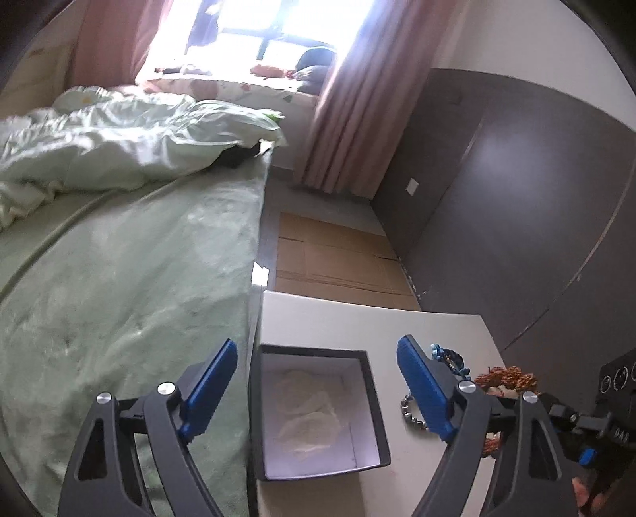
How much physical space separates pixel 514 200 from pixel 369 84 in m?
1.044

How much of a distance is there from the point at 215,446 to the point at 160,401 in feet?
0.541

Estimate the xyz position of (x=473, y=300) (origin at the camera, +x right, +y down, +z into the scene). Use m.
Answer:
(0.607, 0.110, 0.810)

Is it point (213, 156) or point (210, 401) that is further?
point (213, 156)

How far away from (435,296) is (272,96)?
149.1 cm

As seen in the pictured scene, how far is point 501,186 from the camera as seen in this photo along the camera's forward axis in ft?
2.318

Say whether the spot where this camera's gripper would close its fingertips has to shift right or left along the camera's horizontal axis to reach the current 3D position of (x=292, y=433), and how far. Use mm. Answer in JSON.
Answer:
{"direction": "left", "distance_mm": 24}

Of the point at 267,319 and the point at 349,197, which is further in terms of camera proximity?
the point at 349,197

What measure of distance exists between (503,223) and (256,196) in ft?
2.778

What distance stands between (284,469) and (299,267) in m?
0.926

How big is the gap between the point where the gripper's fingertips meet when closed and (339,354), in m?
0.105

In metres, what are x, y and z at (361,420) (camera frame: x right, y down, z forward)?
(0.041, 0.141, 0.199)

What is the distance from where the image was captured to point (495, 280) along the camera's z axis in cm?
72.0

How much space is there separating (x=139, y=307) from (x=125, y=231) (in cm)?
16.3

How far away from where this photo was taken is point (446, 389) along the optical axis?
0.071 m

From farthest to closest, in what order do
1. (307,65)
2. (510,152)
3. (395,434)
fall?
(307,65) → (510,152) → (395,434)

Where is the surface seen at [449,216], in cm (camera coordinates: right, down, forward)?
(61.3, -25.7, 100.2)

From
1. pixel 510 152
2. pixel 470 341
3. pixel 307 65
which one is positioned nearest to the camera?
pixel 470 341

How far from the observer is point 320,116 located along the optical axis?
125.7cm

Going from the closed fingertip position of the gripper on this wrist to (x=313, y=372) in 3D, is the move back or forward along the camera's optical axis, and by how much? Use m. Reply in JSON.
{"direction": "forward", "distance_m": 0.112}

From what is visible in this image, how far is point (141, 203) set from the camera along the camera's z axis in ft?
1.191

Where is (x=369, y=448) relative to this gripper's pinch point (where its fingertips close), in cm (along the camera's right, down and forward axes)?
(4.7, 12.4, 4.4)

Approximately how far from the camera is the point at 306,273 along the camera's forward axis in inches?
41.68

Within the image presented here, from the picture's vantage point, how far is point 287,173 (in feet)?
5.292

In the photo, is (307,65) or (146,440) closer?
(146,440)

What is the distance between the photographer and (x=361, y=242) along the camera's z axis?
137.7cm

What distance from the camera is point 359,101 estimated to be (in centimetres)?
118.3
